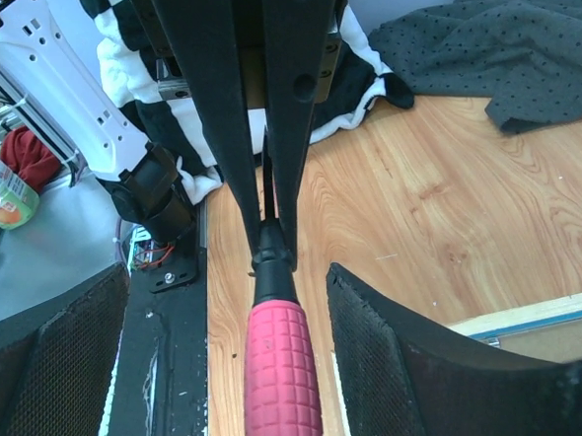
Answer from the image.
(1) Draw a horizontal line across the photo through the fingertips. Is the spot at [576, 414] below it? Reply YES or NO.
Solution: YES
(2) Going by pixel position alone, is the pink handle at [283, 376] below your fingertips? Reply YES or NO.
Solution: YES
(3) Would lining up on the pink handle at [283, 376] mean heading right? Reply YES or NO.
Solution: YES
